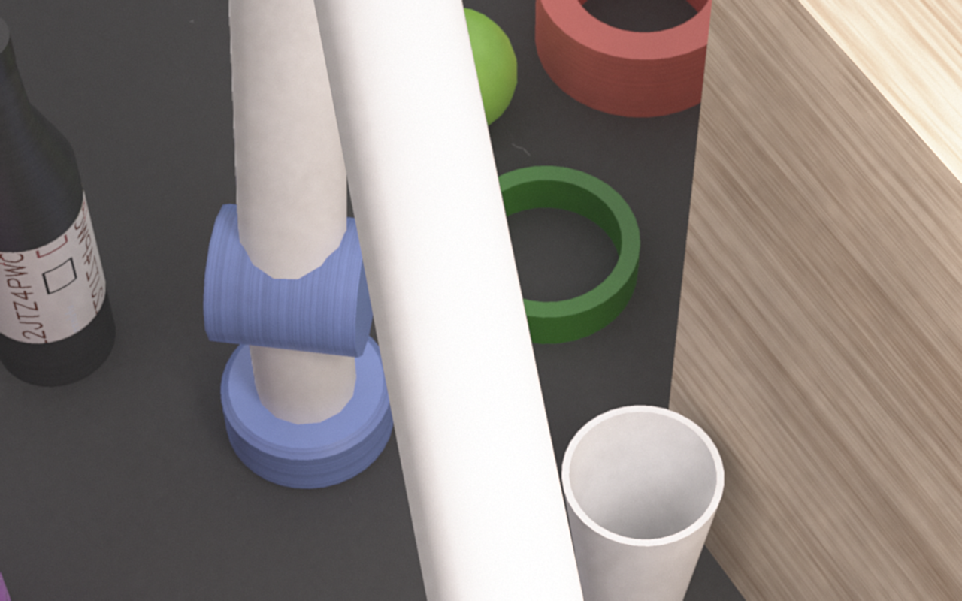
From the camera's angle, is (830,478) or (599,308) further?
(599,308)

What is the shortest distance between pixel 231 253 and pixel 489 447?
0.346m

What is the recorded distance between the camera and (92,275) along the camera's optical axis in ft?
3.841

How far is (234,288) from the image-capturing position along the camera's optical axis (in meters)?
1.077

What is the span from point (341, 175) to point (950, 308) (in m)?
0.319

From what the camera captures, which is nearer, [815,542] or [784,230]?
[784,230]

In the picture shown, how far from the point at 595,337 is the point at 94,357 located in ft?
0.818

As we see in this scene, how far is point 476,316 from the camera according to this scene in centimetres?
76.5

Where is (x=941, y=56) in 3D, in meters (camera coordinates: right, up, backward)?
(0.153, 0.081, -0.816)

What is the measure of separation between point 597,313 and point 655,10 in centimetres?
21.6

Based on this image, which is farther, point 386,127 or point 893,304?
point 893,304

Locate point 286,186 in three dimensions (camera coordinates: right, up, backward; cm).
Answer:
(-8.2, 4.8, -104.1)

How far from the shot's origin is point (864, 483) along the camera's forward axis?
96.3cm

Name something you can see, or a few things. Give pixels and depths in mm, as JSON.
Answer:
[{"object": "cup", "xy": [639, 499], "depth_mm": 1136}]

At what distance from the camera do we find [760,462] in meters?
1.051

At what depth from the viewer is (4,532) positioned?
3.839ft

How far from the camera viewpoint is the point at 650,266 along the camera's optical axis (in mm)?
1254

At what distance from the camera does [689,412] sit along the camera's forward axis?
110.2cm
